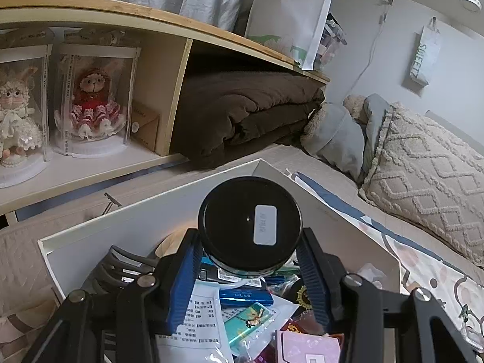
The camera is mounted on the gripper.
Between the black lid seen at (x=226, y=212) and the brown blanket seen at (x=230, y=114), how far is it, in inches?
15.9 in
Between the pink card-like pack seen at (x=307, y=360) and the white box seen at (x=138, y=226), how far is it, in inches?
7.3 in
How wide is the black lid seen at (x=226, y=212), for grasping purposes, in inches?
1.8 in
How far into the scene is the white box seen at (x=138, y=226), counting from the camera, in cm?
19.6 cm
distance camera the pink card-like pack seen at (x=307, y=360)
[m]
0.148 m
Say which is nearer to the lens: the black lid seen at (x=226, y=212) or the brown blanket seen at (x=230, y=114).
the black lid
